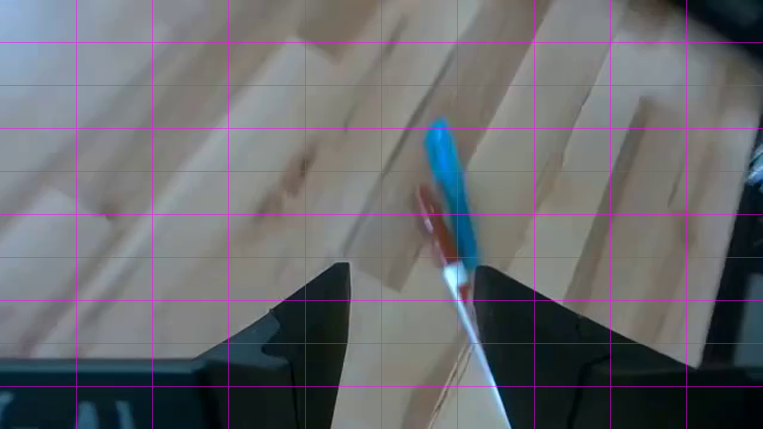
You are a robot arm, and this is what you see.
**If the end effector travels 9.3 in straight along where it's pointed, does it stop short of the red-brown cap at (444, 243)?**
Nope

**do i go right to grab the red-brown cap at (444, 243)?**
Yep

